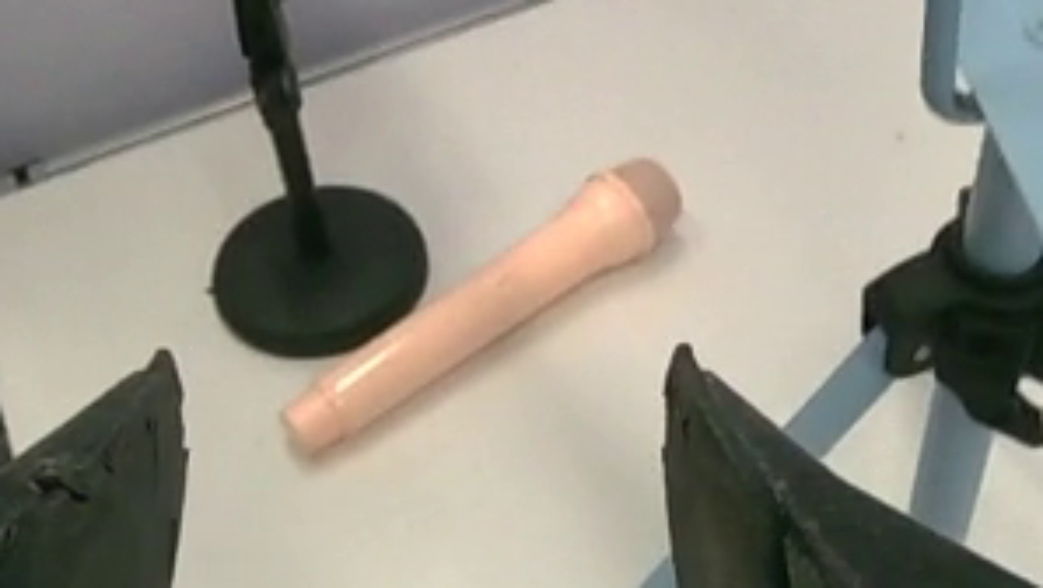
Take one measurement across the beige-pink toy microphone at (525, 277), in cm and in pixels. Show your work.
Physical size ~ 23.2 cm
Edge pixels: (292, 433), (674, 179)
Size in the image = sqrt((674 - 292)**2 + (433 - 179)**2) = 459 px
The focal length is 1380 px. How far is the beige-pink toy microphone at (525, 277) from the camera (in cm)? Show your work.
Depth = focal length * physical size / size in the image = 1380 * 23.2 / 459 = 69.8 cm
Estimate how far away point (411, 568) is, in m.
0.604
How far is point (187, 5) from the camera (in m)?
0.857
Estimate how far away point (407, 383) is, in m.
0.657
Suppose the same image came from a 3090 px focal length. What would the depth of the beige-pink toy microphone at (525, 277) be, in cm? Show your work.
Depth = focal length * physical size / size in the image = 3090 * 23.2 / 459 = 156.2 cm
